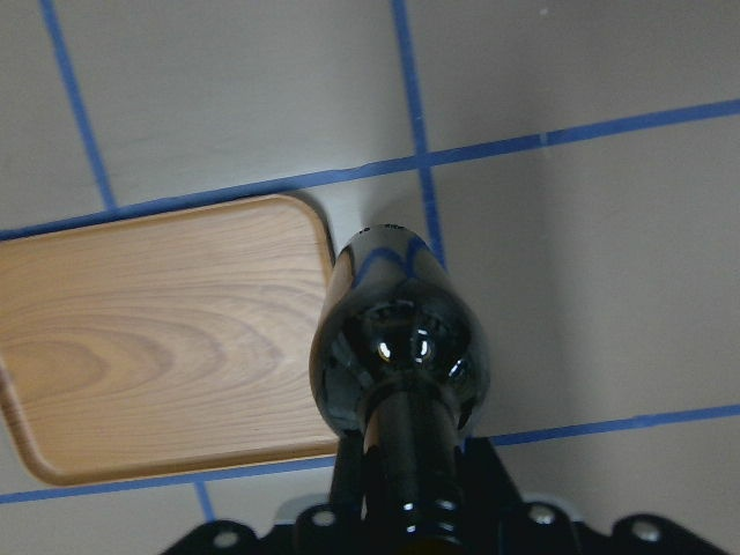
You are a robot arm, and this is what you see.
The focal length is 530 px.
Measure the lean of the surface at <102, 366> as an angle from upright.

Approx. 90 degrees

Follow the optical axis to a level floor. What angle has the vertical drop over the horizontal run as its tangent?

Approx. 74 degrees

